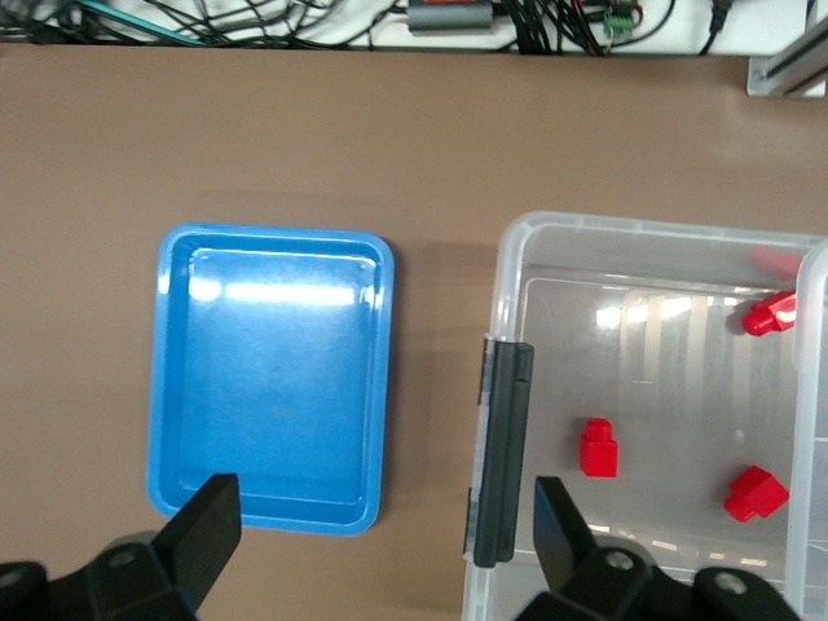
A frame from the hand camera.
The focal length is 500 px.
in-plane offset from the gripper axis to the box at <518, 259>: Right 0.087 m, up 0.086 m.
the blue tray at <272, 375> offset from gripper (L/R): Left 0.157 m.
